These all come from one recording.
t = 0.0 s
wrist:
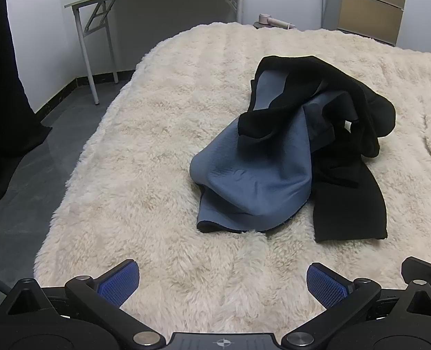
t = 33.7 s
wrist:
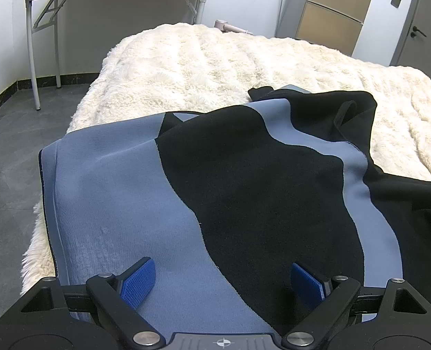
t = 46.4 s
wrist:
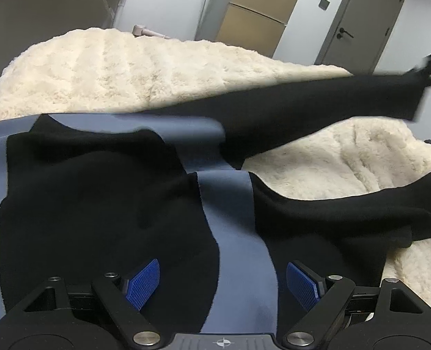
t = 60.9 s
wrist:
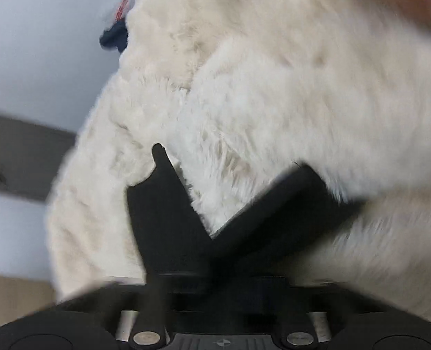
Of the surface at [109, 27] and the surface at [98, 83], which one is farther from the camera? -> The surface at [98, 83].
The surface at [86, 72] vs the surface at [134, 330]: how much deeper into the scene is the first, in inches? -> 69.9 inches.
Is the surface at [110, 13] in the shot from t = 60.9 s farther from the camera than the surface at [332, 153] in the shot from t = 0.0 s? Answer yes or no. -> Yes.
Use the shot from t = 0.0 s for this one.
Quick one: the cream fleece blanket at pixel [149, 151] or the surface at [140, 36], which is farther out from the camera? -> The surface at [140, 36].
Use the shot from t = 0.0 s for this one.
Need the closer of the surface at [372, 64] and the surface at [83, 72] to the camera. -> The surface at [372, 64].
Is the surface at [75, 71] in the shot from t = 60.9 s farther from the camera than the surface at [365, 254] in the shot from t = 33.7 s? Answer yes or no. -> Yes.
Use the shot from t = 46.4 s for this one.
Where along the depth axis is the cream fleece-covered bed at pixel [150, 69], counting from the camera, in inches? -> 17.4 inches.
